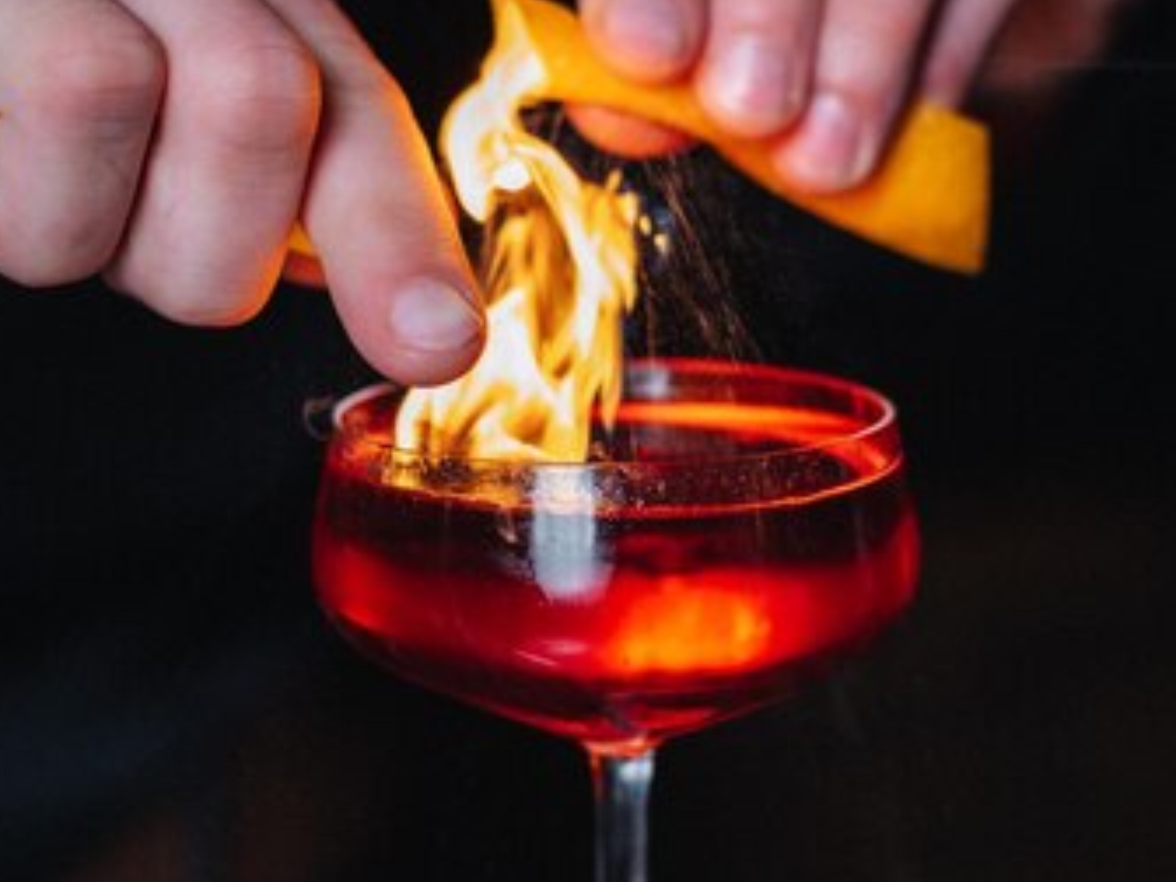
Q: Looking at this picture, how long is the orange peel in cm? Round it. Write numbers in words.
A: nine centimetres
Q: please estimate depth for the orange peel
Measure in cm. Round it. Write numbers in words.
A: seventy-two centimetres
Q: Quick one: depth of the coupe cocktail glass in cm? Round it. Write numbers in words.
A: sixty-four centimetres
